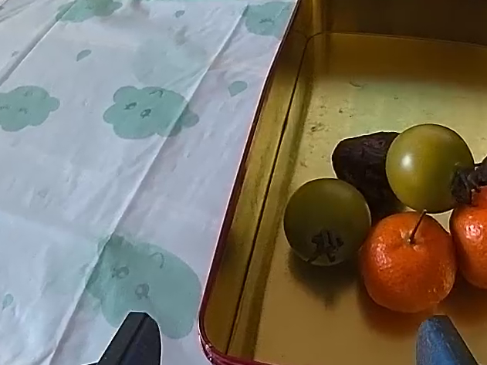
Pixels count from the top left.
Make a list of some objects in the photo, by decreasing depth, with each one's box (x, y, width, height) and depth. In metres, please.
- dark dried fruit: [331, 131, 71, 90], 0.205 m
- green round fruit: [283, 178, 88, 87], 0.186 m
- green round fruit: [386, 123, 87, 90], 0.172 m
- orange tangerine: [359, 212, 98, 101], 0.169 m

